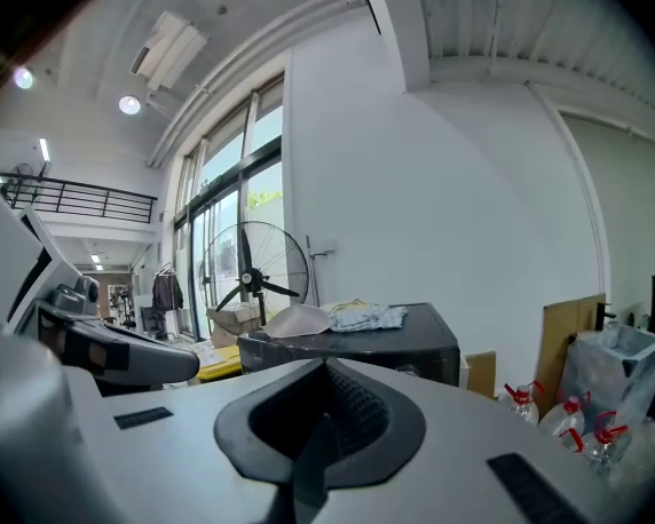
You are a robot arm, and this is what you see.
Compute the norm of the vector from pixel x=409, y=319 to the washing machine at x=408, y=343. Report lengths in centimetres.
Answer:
around 19.5 cm
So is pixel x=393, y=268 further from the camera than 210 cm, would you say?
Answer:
no
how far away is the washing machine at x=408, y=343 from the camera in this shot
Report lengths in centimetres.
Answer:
around 30.5 cm
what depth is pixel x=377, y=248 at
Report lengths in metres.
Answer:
around 1.039 m
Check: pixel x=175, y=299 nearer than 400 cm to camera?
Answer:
yes
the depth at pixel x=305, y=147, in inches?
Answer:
around 51.7 in
